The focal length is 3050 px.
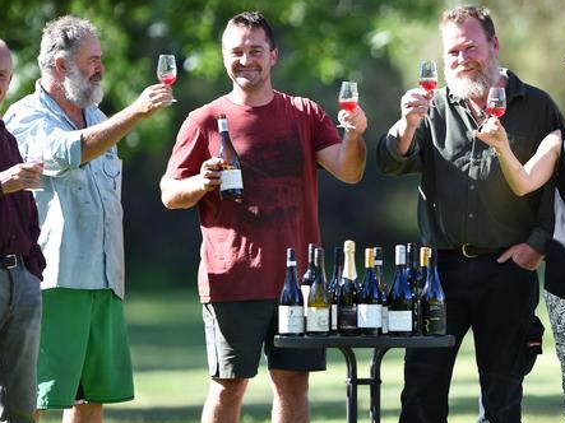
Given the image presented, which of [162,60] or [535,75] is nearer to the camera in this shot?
[162,60]

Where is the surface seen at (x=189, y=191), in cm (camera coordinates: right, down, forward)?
(-48, -10, 1576)

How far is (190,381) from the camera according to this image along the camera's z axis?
39515 mm

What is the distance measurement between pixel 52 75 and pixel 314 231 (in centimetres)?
165

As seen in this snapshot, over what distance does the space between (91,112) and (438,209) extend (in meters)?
2.14

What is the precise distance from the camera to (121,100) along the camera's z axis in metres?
47.8

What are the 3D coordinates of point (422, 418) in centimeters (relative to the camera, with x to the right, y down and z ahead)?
(73, 108, 1591)

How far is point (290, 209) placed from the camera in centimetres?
1600

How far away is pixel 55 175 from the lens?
16.2 m

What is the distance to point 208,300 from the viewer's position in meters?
15.9

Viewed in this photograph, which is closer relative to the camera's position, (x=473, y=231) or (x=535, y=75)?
(x=473, y=231)

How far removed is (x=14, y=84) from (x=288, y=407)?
2172 centimetres

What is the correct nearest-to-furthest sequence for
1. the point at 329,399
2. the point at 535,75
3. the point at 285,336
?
the point at 285,336
the point at 329,399
the point at 535,75

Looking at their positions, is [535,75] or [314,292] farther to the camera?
[535,75]

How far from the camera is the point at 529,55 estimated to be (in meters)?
59.7

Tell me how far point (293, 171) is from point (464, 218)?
966 millimetres

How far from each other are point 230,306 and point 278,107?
114cm

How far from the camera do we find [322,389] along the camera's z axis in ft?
116

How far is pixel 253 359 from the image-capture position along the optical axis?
15829 millimetres

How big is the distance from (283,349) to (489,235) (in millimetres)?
1223

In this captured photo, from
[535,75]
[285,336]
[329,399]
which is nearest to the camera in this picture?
[285,336]

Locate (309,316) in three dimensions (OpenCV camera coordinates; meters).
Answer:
(0.13, 0.50, 14.61)

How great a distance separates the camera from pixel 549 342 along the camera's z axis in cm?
4824
